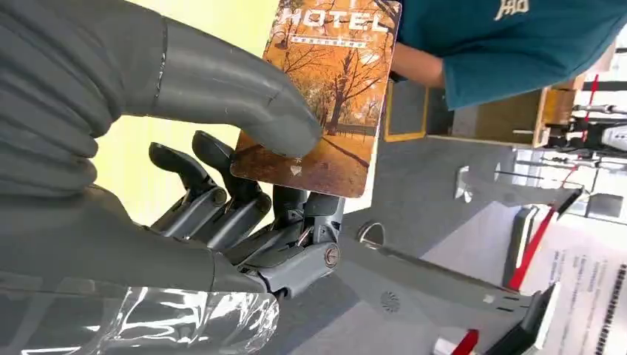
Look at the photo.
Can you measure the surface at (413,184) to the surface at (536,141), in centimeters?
87.5 cm
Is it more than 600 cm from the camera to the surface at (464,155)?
no
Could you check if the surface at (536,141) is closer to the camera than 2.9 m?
yes
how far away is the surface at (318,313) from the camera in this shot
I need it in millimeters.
1895 mm
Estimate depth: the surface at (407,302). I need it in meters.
1.331 m
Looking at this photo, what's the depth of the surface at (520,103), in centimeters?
221.7 cm
